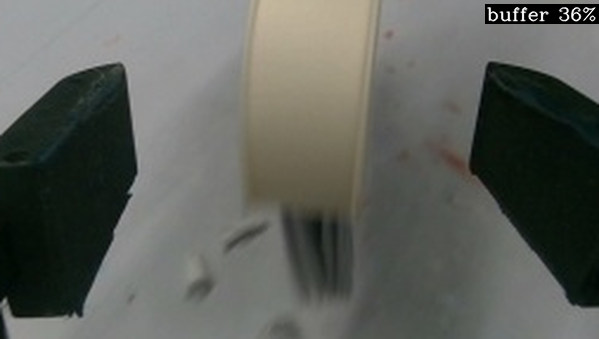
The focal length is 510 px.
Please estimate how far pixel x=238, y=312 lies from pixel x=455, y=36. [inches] 7.2 inches.
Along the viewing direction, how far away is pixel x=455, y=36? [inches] 10.7 inches.
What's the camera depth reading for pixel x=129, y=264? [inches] 7.7 inches.
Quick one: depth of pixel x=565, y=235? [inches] 3.3 inches.
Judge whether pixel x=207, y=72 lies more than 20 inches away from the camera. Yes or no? No.
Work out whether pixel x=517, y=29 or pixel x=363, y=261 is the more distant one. Pixel x=517, y=29.
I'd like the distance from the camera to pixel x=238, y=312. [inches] 7.2 inches.
